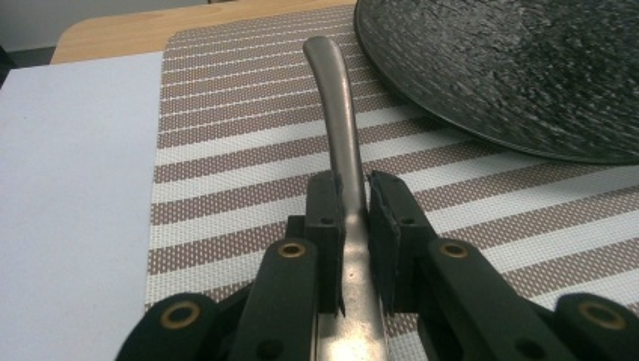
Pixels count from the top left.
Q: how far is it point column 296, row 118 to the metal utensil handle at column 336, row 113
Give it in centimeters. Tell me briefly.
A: I get 5.9 centimeters.
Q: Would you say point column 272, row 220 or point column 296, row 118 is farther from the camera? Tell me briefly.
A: Point column 296, row 118 is further.
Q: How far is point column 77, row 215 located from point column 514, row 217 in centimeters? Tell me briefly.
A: About 19.6 centimeters apart.
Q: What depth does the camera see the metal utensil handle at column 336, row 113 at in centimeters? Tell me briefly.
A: About 12.5 centimeters from the camera.
